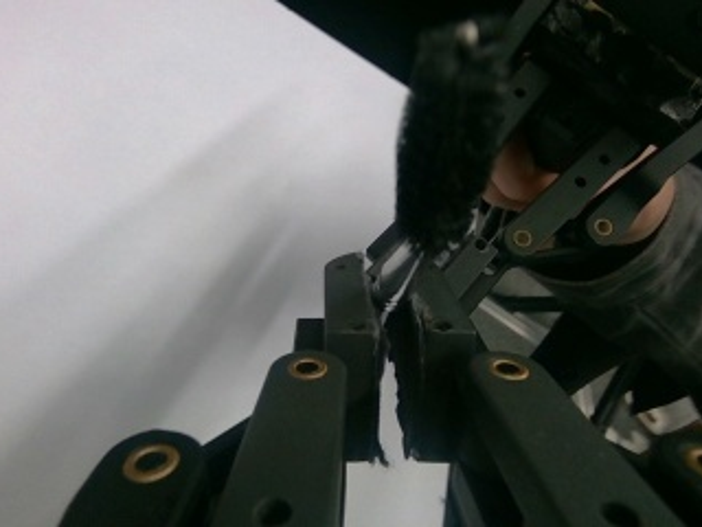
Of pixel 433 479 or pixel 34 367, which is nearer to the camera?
pixel 34 367

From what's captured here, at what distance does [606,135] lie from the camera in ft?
0.485

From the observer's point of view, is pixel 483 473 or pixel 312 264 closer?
pixel 483 473

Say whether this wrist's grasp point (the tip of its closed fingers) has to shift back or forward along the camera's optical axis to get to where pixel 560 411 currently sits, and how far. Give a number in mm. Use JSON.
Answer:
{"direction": "back", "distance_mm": 47}

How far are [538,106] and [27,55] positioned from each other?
0.877ft

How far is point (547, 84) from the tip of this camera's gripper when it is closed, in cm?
9.5

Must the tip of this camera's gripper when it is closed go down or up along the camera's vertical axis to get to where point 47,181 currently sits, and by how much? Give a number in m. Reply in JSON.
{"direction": "up", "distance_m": 0.044}

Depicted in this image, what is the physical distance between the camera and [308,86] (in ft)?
1.296

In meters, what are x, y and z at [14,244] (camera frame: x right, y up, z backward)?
(-0.136, 0.008, -0.185)

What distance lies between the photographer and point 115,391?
0.171 metres

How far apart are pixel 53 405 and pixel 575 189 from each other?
0.610 ft

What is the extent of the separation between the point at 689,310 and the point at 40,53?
15.36 inches

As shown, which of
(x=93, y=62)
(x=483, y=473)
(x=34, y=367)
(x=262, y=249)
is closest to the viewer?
(x=483, y=473)

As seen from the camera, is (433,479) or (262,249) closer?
(433,479)

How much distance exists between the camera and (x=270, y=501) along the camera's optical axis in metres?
0.052

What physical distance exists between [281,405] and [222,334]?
5.89 inches

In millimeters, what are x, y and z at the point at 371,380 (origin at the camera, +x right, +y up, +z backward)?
(4, -21, -84)

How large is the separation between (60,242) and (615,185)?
0.211m

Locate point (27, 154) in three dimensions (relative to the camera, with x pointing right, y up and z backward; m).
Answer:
(-0.151, 0.051, -0.214)

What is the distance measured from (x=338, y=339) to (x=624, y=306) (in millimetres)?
232

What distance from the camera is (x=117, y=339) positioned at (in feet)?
0.602

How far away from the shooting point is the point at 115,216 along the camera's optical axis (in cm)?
21.9

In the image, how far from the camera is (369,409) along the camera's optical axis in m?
0.083

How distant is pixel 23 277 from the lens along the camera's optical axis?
0.587ft

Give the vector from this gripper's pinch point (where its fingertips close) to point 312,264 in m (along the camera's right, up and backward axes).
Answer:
(-0.028, 0.006, -0.153)

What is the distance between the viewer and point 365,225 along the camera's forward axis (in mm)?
314

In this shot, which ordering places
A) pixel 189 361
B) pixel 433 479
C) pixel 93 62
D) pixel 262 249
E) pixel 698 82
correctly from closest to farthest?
pixel 698 82 → pixel 189 361 → pixel 433 479 → pixel 262 249 → pixel 93 62
